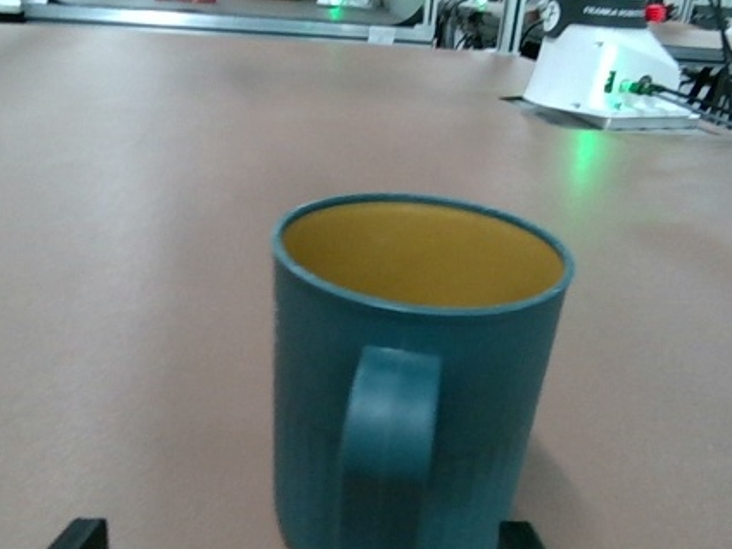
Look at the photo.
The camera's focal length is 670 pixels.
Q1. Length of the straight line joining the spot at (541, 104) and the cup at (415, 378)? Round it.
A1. About 79 cm, straight-line.

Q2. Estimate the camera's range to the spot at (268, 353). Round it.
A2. Estimated at 30 cm.

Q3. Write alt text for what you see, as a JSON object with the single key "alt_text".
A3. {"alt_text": "A blue-green mug with a yellow interior on a brownish tabletop, with a white robot base and a green light in the background."}

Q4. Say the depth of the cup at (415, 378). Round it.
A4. I'd estimate 14 cm.

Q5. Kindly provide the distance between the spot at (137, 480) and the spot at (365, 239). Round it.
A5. Roughly 11 cm in a straight line.

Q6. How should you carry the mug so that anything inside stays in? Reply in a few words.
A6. Keep it upright and level

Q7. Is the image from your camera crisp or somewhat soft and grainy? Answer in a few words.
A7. Somewhat soft and grainy

